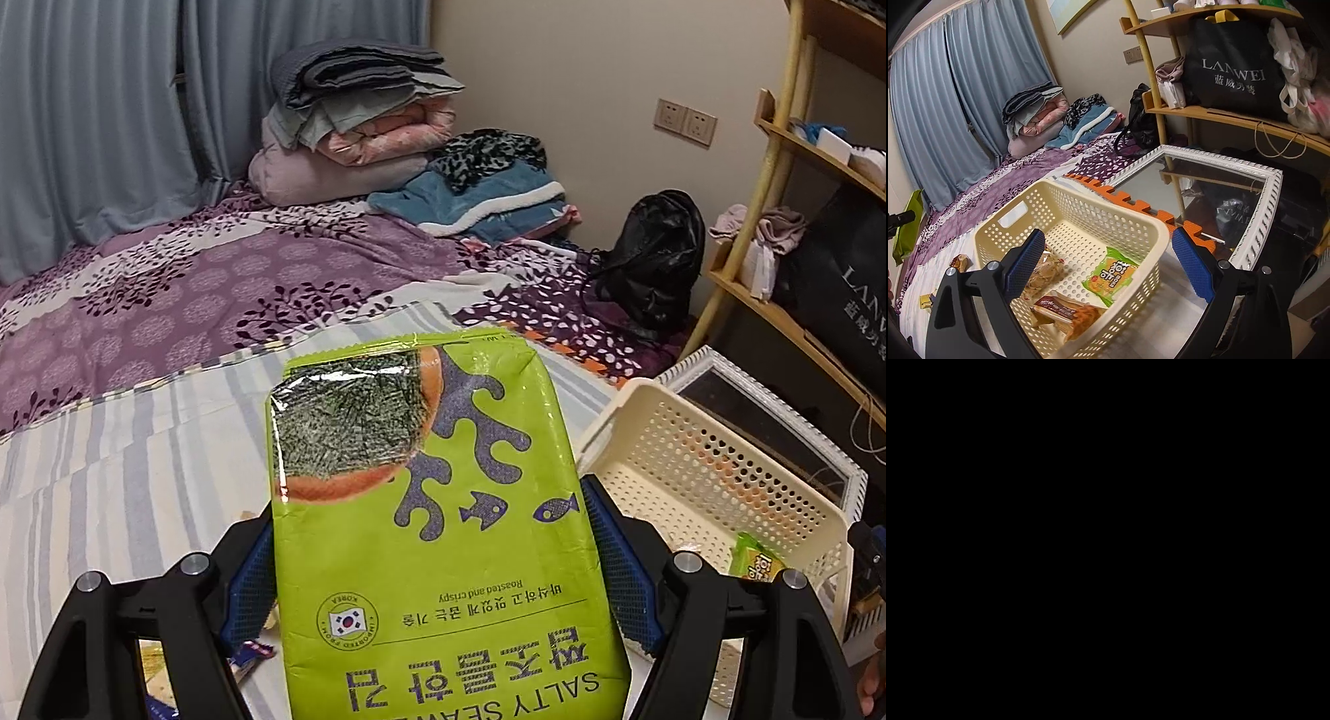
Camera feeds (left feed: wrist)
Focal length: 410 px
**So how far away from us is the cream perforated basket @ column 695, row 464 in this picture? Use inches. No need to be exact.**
approx. 13 in

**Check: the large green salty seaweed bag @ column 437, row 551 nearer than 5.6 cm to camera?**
no

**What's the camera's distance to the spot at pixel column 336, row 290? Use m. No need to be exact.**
approx. 0.81 m

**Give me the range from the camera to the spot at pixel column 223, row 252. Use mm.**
approx. 915 mm

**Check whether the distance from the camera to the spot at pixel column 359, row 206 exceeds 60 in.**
no

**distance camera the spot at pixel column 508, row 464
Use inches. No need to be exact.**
approx. 4 in

